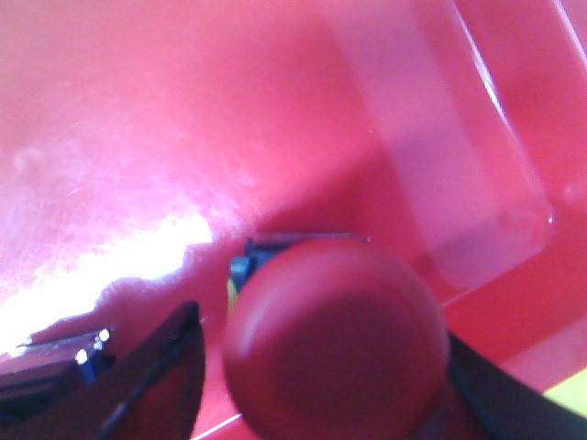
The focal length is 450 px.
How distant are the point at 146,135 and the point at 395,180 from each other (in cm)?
8.2

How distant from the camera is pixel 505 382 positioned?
7.5 centimetres

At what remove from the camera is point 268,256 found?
11.0 centimetres

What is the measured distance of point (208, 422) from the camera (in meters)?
0.151

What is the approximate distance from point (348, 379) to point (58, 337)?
0.112m

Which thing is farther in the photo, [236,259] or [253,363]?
[236,259]

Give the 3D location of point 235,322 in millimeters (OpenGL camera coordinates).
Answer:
(-9, -19, -76)

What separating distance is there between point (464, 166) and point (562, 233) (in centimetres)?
3.8

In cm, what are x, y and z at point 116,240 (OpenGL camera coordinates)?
(-5.6, -1.0, -14.6)

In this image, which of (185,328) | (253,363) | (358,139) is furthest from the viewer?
(358,139)

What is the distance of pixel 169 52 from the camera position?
0.471 ft

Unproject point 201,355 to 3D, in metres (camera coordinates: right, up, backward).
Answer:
(-0.022, -0.035, -0.110)

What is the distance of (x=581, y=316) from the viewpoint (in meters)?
0.125

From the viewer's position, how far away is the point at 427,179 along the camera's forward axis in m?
0.151

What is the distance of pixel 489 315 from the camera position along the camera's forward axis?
141 millimetres

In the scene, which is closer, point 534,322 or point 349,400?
point 349,400

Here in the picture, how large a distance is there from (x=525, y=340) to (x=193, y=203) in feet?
0.349

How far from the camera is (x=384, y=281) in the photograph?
75 mm

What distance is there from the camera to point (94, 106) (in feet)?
0.469

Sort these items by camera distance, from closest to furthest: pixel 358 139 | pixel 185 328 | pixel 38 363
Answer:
pixel 185 328
pixel 38 363
pixel 358 139

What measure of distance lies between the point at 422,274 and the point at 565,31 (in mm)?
82

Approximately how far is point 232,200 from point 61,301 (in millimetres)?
63
